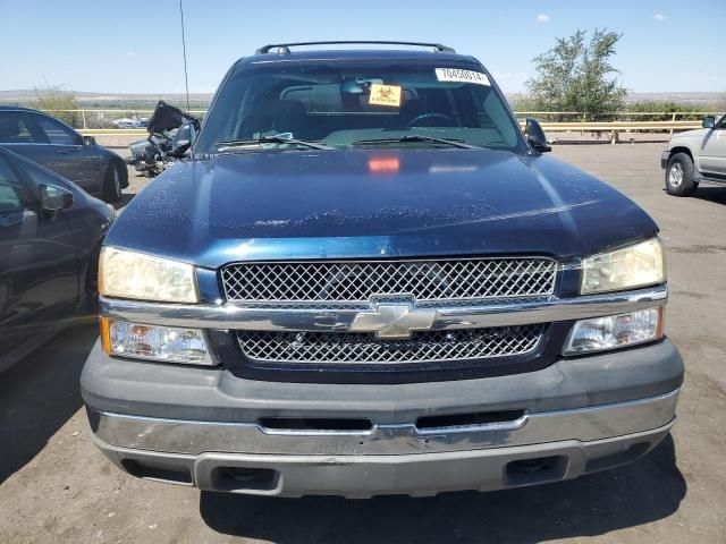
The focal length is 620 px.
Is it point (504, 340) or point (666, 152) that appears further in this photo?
point (666, 152)

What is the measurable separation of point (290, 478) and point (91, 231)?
3.35 m

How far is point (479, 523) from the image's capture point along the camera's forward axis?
2582mm

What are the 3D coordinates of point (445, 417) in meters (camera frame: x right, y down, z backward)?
(0.27, 0.48, -2.03)

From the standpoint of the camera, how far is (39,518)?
2.65 m

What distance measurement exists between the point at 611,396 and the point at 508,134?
1.84 meters

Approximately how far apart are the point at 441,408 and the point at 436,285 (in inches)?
15.7

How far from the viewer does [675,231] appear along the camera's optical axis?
8.42 meters

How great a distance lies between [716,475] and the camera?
289 centimetres

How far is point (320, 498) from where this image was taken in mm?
2736

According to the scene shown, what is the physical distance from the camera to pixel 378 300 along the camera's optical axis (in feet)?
6.59

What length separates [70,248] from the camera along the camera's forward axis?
172 inches

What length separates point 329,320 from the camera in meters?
2.00

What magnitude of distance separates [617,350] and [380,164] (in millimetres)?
1283

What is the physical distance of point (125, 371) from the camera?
2.10 m

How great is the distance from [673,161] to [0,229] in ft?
37.5

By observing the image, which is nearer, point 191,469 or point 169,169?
point 191,469

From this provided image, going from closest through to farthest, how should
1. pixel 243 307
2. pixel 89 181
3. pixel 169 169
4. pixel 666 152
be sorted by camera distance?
pixel 243 307
pixel 169 169
pixel 89 181
pixel 666 152

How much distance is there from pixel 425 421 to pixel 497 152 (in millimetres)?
1653

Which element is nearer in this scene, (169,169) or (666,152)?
(169,169)

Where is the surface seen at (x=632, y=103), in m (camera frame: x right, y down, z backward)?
(18.88, -11.80, -43.59)

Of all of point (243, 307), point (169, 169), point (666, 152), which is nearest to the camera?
point (243, 307)

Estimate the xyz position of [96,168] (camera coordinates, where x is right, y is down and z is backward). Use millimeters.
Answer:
(-4232, -1651, -9898)
